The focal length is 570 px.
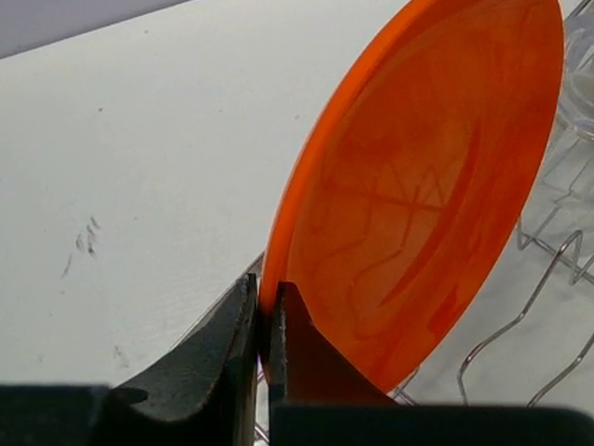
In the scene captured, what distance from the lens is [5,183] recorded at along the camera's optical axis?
394 mm

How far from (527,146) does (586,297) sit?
13.5cm

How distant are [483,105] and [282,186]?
0.182 m

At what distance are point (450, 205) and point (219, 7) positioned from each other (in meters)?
0.286

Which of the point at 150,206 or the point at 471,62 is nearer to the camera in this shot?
the point at 471,62

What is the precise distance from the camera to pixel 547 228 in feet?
1.054

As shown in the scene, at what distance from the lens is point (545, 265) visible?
31.4 centimetres

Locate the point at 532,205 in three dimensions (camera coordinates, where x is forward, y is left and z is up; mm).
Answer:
(327, -137, 10)

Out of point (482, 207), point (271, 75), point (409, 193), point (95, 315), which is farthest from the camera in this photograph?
point (271, 75)

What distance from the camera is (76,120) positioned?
40.5 cm

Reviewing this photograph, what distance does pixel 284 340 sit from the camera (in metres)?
0.101

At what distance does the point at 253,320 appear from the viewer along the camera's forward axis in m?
0.116

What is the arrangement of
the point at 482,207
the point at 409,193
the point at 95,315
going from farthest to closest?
the point at 95,315 → the point at 482,207 → the point at 409,193

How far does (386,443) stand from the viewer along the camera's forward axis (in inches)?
1.29

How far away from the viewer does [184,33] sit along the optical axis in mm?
419

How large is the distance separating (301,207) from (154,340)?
0.237m

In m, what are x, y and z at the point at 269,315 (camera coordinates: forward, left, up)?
(0.120, 0.006, -0.020)

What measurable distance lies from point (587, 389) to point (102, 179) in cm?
31.9

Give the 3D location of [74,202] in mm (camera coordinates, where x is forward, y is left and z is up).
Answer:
(379, 151, 14)

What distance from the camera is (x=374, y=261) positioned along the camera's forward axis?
0.197 metres

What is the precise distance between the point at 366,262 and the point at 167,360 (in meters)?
0.112

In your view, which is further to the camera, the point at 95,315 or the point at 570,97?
the point at 95,315
